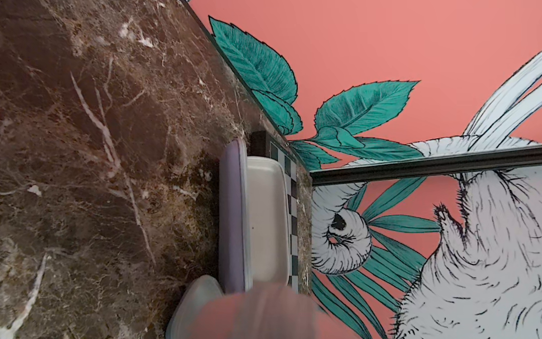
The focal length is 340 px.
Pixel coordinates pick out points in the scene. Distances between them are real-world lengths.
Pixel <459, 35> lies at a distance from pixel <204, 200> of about 0.438 metres.
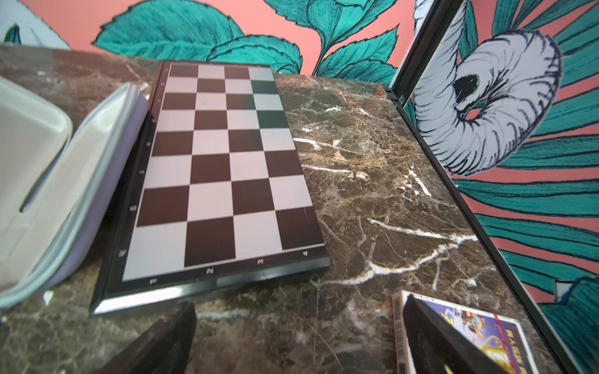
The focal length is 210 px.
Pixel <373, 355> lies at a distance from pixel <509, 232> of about 0.245 metres.
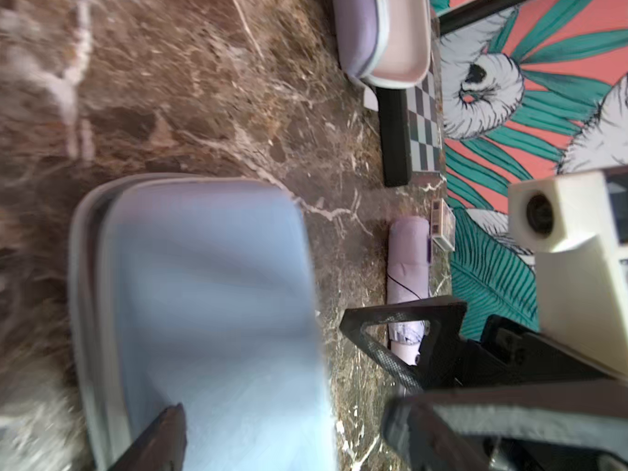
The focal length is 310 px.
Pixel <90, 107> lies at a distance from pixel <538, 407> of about 0.189 metres.
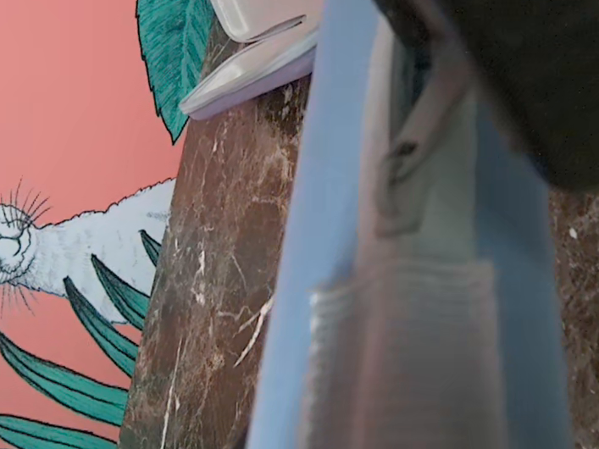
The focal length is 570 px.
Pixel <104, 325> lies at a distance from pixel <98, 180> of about 0.133 metres.
